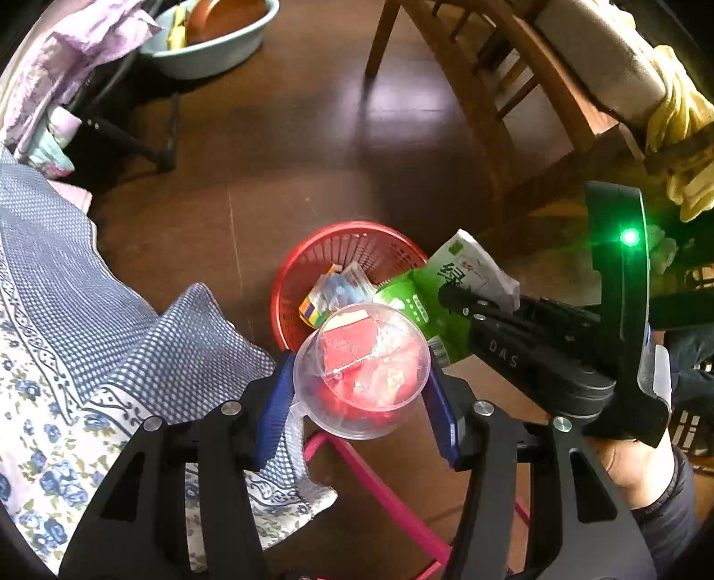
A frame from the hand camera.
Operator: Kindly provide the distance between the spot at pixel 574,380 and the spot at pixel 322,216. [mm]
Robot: 489
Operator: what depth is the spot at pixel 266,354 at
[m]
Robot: 0.360
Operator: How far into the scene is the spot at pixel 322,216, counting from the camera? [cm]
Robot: 51.1
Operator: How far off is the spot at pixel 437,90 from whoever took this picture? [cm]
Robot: 59.3
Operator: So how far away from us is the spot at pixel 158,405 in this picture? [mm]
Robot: 138
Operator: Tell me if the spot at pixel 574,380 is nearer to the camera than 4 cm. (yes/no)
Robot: No
